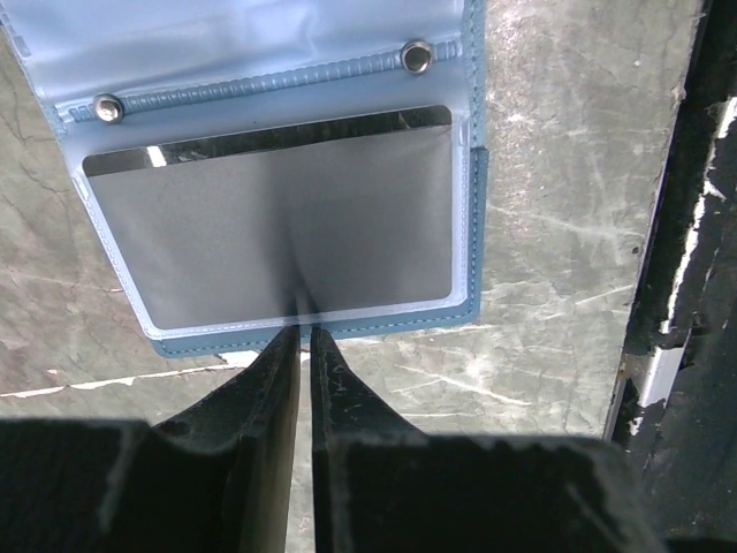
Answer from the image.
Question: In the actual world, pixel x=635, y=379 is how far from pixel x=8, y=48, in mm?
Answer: 214 mm

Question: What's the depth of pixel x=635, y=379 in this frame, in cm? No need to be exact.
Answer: 19 cm

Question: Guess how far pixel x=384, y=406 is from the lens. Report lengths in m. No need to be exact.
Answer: 0.09 m

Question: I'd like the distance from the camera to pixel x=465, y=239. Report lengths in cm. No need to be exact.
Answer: 13 cm

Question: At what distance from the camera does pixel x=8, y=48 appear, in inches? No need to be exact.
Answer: 4 in

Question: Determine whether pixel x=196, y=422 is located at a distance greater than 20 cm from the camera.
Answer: Nope

